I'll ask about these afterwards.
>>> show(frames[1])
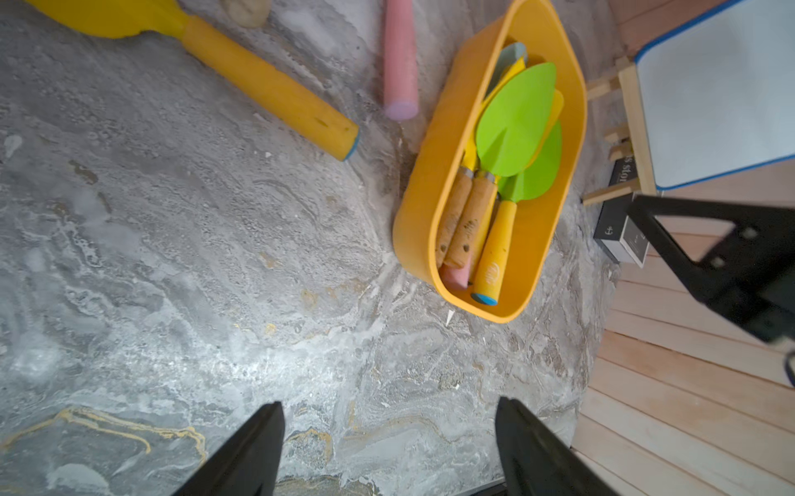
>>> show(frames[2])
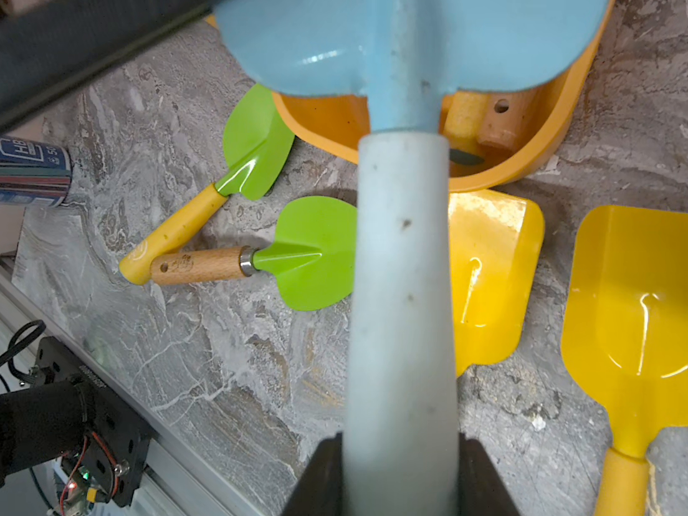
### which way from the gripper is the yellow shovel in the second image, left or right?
right

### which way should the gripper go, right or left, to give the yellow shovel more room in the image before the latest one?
right

